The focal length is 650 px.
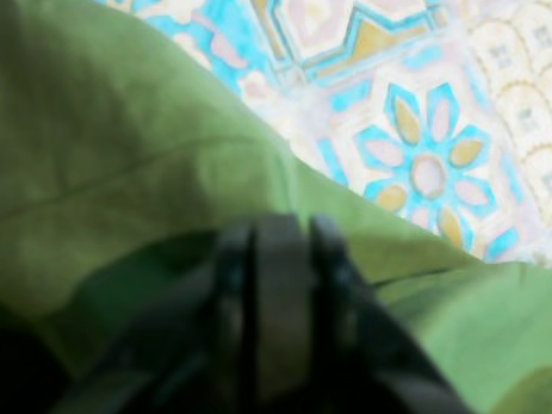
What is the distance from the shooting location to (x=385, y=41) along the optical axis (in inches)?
9.91

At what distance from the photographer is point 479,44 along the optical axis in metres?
0.272

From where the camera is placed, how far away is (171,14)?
0.711ft

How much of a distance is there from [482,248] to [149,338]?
0.612 feet

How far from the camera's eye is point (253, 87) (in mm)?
223

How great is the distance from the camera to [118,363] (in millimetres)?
83

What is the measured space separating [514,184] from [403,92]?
0.059 meters

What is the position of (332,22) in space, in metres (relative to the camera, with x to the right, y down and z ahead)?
(0.020, -0.065, 0.243)

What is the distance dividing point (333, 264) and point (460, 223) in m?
0.157

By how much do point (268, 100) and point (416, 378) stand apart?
157mm

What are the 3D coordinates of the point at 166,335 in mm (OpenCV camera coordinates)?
(-15, 18, 88)

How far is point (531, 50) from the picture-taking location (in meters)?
0.283

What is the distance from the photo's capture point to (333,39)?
242 mm

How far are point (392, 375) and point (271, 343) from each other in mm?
23

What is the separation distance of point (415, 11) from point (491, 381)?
0.142 metres

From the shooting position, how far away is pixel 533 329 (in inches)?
8.78

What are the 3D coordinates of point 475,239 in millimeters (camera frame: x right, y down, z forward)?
(76, 13, 247)

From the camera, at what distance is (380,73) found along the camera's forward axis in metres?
0.247
